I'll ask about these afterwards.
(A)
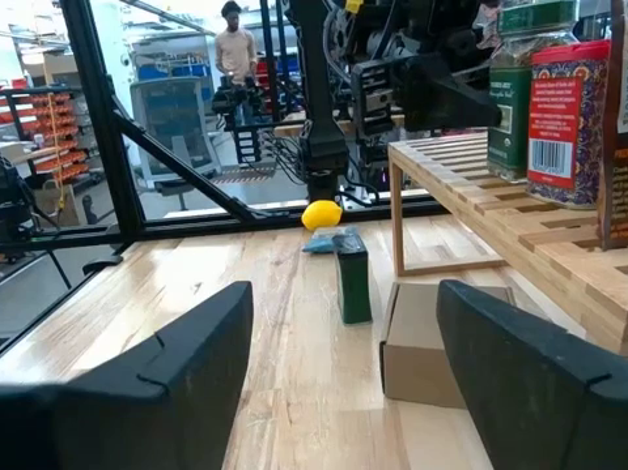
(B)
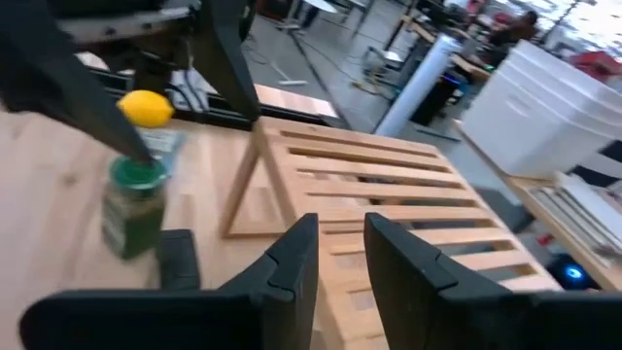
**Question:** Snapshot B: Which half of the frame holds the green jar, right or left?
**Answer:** Left.

